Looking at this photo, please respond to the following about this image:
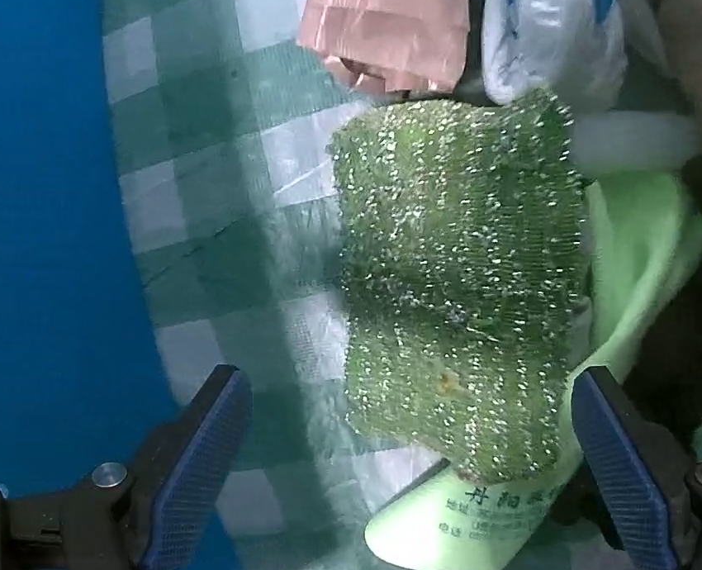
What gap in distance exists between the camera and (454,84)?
0.442 ft

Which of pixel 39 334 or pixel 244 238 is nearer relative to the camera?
pixel 39 334

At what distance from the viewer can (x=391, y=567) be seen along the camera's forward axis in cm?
18.1

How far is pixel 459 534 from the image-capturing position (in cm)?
15.3

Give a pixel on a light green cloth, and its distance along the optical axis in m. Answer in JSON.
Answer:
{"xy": [636, 258], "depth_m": 0.135}

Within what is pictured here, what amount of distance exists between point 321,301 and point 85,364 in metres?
0.079

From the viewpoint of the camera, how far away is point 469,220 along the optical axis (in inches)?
4.65

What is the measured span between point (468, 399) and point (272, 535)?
11.1cm

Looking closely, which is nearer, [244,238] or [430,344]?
[430,344]

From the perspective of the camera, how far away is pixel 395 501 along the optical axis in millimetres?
176

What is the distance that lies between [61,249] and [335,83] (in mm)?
102

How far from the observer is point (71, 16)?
0.145 m

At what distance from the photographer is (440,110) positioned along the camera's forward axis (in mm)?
121

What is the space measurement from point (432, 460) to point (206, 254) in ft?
0.350

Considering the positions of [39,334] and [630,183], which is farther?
[630,183]

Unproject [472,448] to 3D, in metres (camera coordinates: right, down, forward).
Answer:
(0.032, 0.045, 0.130)

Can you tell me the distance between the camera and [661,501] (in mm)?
67

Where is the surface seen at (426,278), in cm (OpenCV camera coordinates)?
(1.9, -0.2, 12.8)
